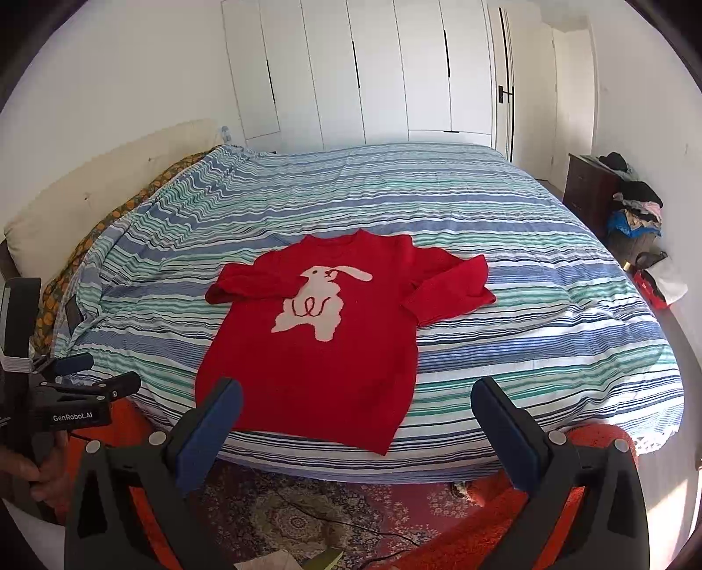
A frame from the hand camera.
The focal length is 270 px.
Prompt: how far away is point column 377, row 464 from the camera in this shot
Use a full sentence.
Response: The range from the camera to point column 377, row 464 is 0.275m.

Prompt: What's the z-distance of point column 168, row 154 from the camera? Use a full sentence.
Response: Point column 168, row 154 has a depth from the camera of 1.051m.

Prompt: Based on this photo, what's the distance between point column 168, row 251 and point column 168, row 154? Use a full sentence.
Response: A straight line from point column 168, row 251 to point column 168, row 154 would be 0.800m long.

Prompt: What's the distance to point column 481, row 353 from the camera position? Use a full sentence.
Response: Point column 481, row 353 has a depth from the camera of 0.347m.

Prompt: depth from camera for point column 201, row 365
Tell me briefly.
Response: Point column 201, row 365 appears at a camera distance of 0.391m.

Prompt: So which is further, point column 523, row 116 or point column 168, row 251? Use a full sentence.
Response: Comparing how far point column 523, row 116 and point column 168, row 251 are from the camera, the farther is point column 523, row 116.

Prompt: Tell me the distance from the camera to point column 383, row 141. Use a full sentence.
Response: The photo places point column 383, row 141 at a depth of 2.099m.

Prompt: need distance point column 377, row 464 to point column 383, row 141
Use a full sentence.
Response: The vector from point column 377, row 464 to point column 383, row 141 has a length of 2.444m.

